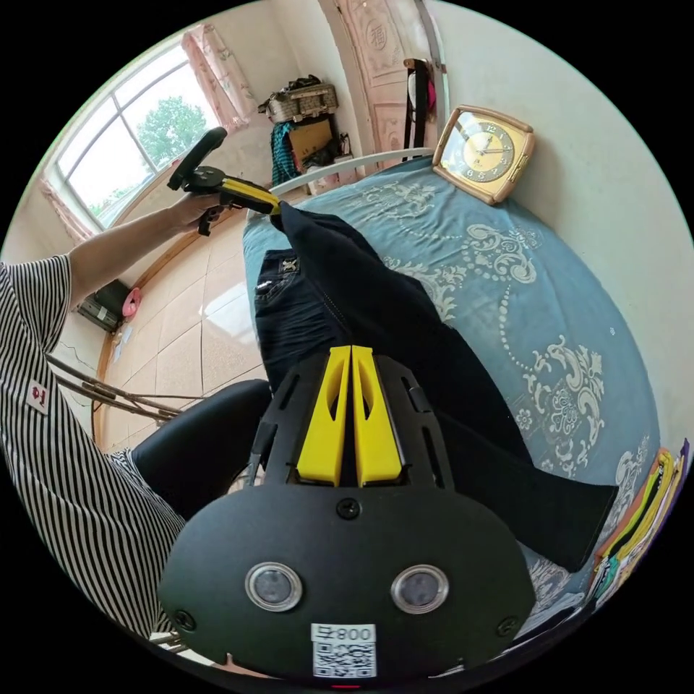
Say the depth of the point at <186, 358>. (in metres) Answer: 1.158 meters
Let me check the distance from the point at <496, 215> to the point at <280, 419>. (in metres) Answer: 0.736 meters
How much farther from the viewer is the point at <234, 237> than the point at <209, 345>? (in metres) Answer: 0.469 meters
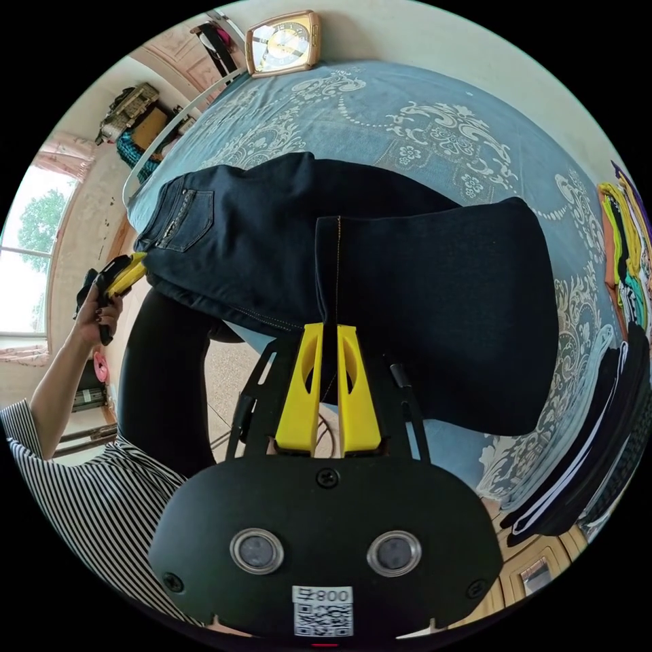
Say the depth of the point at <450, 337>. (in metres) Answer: 0.165 meters
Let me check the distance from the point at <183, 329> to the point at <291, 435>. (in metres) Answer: 0.340 meters
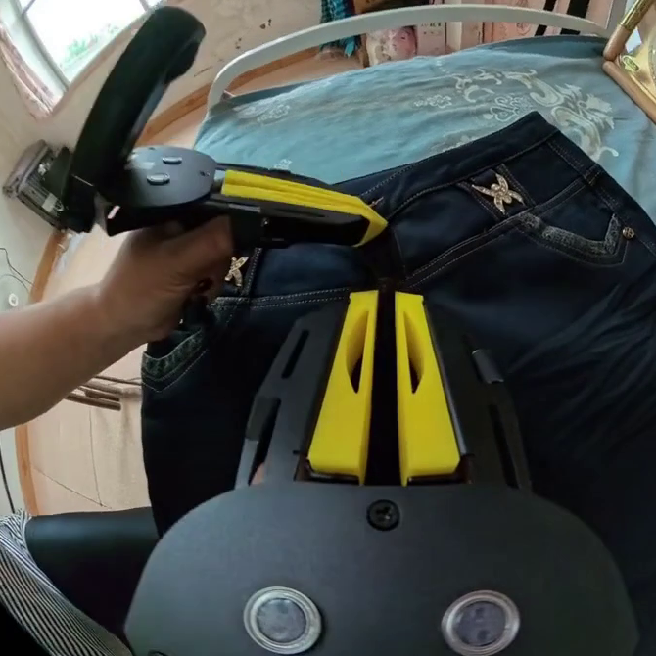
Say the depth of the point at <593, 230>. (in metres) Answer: 0.149 meters
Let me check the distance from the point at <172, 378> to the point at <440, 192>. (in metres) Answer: 0.289 meters
